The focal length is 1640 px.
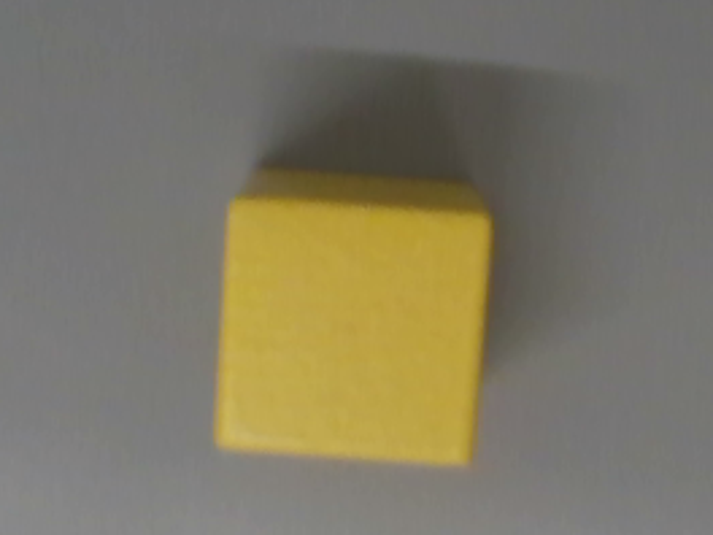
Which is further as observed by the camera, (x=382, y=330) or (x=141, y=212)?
(x=141, y=212)

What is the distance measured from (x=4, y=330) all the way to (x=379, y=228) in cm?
8.7

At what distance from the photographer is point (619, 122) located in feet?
1.010

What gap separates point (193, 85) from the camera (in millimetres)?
307

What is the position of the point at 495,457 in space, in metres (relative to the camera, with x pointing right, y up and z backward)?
(0.027, -0.037, -0.322)

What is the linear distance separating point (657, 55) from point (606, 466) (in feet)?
0.263

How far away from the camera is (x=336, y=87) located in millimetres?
307

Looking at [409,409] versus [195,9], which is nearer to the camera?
[409,409]

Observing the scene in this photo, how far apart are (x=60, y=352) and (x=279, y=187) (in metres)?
0.062

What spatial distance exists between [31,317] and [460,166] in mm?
87

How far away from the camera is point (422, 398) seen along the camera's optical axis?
0.911 ft

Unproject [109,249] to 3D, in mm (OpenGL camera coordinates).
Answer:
(-47, 3, -314)

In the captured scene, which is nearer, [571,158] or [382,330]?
[382,330]

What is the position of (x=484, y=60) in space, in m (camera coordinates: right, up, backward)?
(0.024, 0.039, -0.306)

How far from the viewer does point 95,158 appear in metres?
0.311

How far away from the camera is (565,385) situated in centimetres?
31.9

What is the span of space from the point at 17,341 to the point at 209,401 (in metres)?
0.038

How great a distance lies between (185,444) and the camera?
32.2 centimetres

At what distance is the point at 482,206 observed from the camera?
283 mm

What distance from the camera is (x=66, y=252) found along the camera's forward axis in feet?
1.032

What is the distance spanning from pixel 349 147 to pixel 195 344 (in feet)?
0.158
